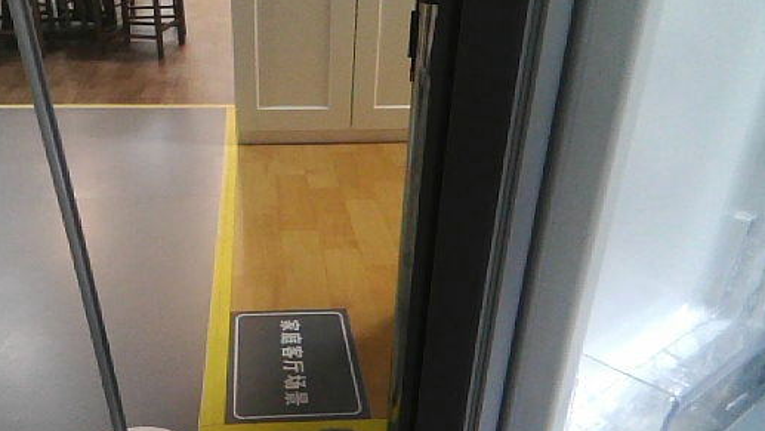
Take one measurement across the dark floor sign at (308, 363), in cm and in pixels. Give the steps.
Physical span ≈ 30.1 cm
Edges: (231, 367), (357, 362)
Apparent span = √((357 - 231)² + (367 - 362)²) = 126 px
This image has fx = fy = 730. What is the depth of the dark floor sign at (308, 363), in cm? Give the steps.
Distance = focal length × physical span / apparent span = 730 × 30.1 / 126 = 174.4 cm
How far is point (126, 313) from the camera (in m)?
1.977
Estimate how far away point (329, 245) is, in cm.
232.1
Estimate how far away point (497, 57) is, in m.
0.354
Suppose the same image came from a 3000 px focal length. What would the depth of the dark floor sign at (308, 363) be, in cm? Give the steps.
Distance = focal length × physical span / apparent span = 3000 × 30.1 / 126 = 716.7 cm
